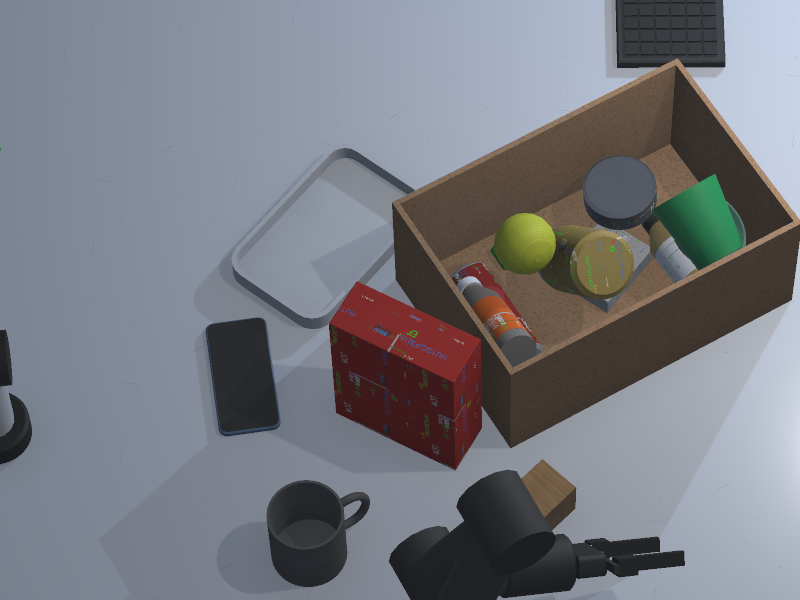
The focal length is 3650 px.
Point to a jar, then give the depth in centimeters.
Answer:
(589, 262), 408.8 centimeters

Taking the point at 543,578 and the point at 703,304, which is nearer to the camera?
the point at 543,578

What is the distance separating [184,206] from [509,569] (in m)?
0.840

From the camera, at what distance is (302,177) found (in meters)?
4.306

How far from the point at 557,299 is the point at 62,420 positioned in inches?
23.16

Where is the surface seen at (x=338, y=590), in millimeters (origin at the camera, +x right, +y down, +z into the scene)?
(-68, 323, 4058)

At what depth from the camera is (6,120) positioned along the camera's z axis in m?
4.386

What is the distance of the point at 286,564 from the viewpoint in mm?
4027

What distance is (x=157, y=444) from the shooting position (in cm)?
415.7

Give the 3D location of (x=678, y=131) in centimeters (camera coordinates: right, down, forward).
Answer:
(32.7, -19.8, 429.6)

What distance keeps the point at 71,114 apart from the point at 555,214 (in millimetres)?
597

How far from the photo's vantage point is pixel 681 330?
4.139m

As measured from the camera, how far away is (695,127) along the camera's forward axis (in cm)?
423.7

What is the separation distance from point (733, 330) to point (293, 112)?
599 millimetres

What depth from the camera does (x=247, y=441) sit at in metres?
4.156

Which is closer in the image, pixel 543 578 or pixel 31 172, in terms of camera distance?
pixel 543 578

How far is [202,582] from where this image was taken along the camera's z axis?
4067mm

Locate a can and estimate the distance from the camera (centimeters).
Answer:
[619,192], 421.1 centimeters
